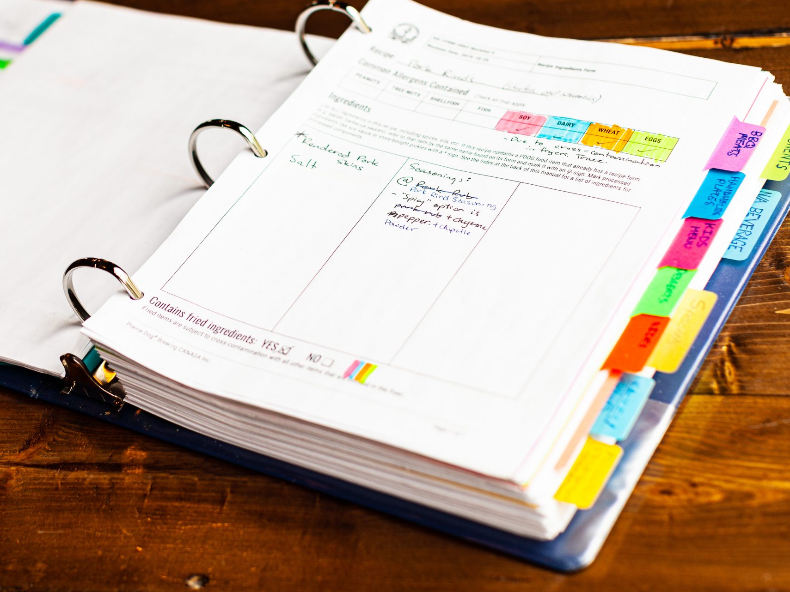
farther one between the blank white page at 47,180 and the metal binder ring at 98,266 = The blank white page.
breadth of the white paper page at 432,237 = 20.6 cm.
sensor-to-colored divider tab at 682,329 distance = 59.1 cm.
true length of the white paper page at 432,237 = 29.9 cm.
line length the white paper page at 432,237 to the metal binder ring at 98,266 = 14.7 cm.
